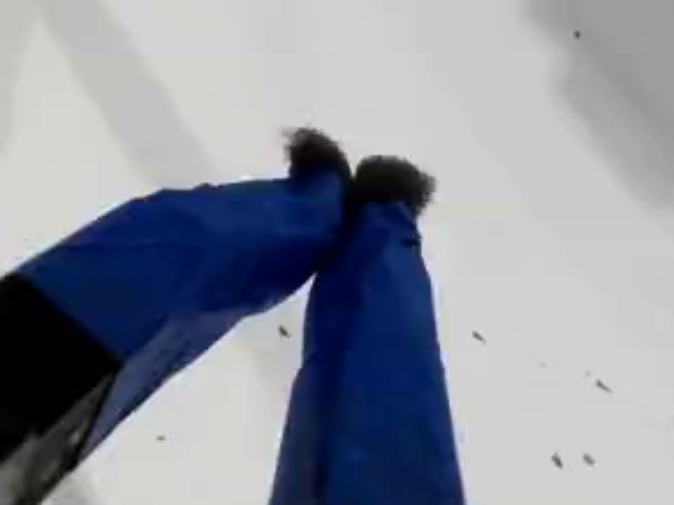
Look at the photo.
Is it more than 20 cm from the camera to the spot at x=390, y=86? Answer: yes
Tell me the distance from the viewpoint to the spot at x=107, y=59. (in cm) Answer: 36.5 cm
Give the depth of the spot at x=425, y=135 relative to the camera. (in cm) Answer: 28.7 cm
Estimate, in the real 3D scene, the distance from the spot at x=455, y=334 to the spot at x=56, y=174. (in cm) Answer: 17.3 cm
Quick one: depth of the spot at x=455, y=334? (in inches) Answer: 11.7 in
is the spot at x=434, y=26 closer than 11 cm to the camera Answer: no
